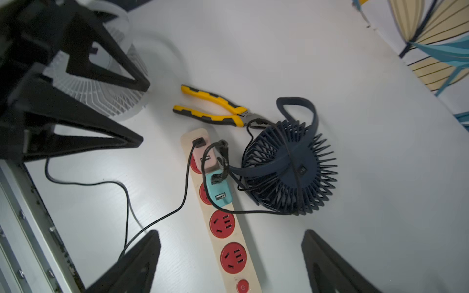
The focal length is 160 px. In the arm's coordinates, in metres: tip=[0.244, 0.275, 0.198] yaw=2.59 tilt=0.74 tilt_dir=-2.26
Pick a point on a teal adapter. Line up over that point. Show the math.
Teal adapter: at (219, 190)
Where the gripper would land: (218, 210)
Gap right in the picture: about -0.002 m
Gap up in the picture: about 0.026 m
Picture right, in the arm's axes = (cos(yaw), sin(yaw)) = (cos(2.59), sin(2.59)) = (-0.852, 0.524)
Picture up, in the arm's axes = (-sin(yaw), cos(yaw)) = (-0.524, -0.852)
Move = gap right * picture right + gap up * picture up = -0.002 * (-0.852, 0.524) + 0.026 * (-0.524, -0.852) = (-0.012, -0.023) m
Goal = tip + move = (0.244, 0.275) + (-0.012, -0.023) = (0.232, 0.252) m
Length of the move = sqrt((-0.012)^2 + (-0.023)^2) = 0.026 m
Lined up before the move (within 0.02 m)? 0.026 >= 0.02, so no
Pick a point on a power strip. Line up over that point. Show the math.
Power strip: at (223, 228)
Where the gripper would land: (218, 210)
Gap right in the picture: about 0.008 m
Gap up in the picture: about -0.022 m
Picture right, in the arm's axes = (cos(yaw), sin(yaw)) = (cos(2.59), sin(2.59)) = (-0.852, 0.524)
Picture up, in the arm's axes = (-sin(yaw), cos(yaw)) = (-0.524, -0.852)
Move = gap right * picture right + gap up * picture up = 0.008 * (-0.852, 0.524) + (-0.022) * (-0.524, -0.852) = (0.005, 0.023) m
Goal = tip + move = (0.244, 0.275) + (0.005, 0.023) = (0.249, 0.298) m
Length of the move = sqrt(0.005^2 + 0.023^2) = 0.024 m
Lined up before the move (within 0.02 m)? 0.024 >= 0.02, so no
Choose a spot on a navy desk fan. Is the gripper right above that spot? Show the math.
Navy desk fan: at (286, 174)
Where the gripper would land: (218, 210)
Gap right in the picture: about 0.090 m
Gap up in the picture: about 0.046 m
Picture right, in the arm's axes = (cos(yaw), sin(yaw)) = (cos(2.59), sin(2.59)) = (-0.852, 0.524)
Picture up, in the arm's axes = (-sin(yaw), cos(yaw)) = (-0.524, -0.852)
Move = gap right * picture right + gap up * picture up = 0.090 * (-0.852, 0.524) + 0.046 * (-0.524, -0.852) = (-0.101, 0.008) m
Goal = tip + move = (0.244, 0.275) + (-0.101, 0.008) = (0.143, 0.283) m
Length of the move = sqrt((-0.101)^2 + 0.008^2) = 0.101 m
Lined up (within 0.02 m)? 0.101 >= 0.02, so no
